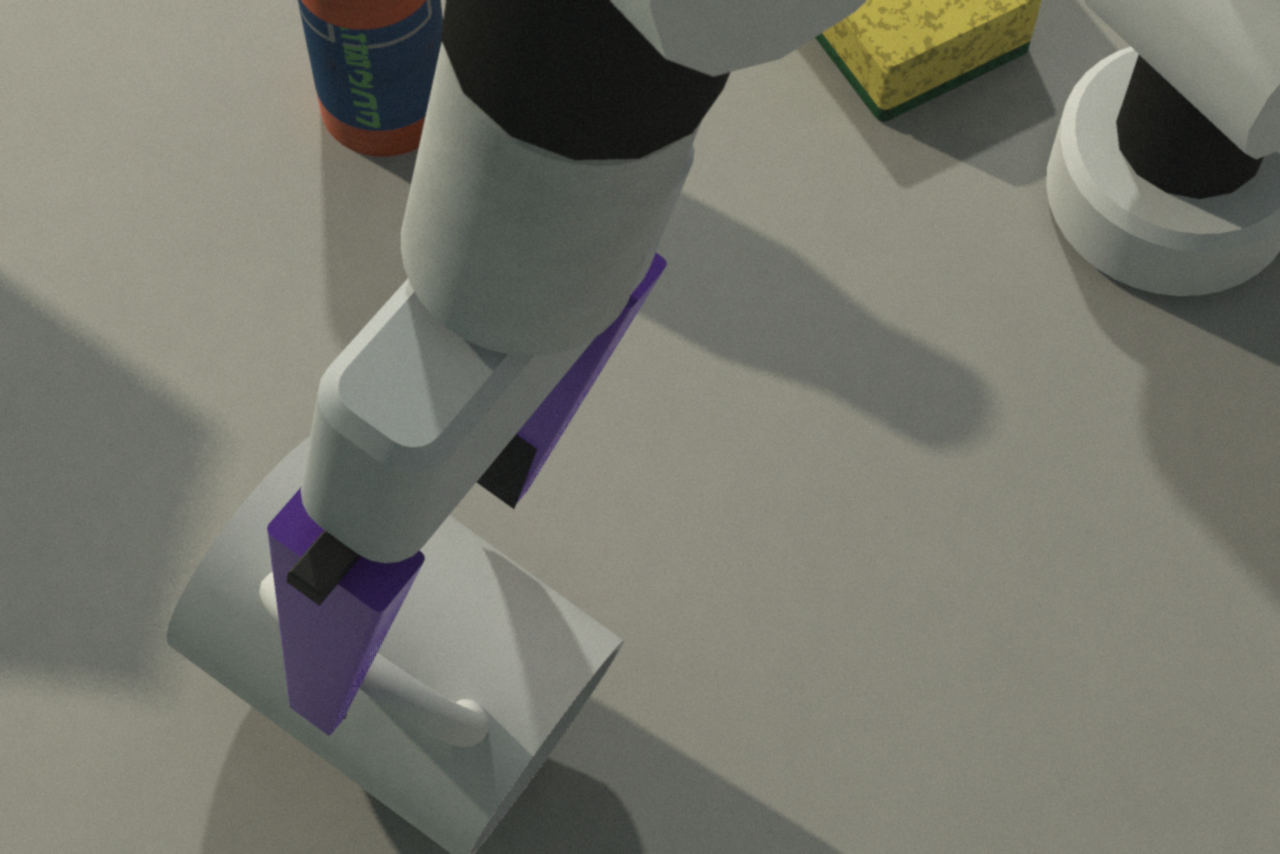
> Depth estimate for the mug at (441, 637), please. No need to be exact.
approx. 584 millimetres
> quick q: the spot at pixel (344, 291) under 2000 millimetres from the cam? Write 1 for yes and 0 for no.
1
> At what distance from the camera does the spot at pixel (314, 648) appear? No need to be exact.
approx. 507 millimetres
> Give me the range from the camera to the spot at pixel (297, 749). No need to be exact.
approx. 659 millimetres
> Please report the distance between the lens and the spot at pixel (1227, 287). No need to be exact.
approx. 728 millimetres
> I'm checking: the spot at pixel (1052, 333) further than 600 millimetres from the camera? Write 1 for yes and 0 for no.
1
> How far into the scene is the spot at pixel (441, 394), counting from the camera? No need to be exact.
approx. 417 millimetres
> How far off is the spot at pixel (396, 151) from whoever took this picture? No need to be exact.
approx. 753 millimetres
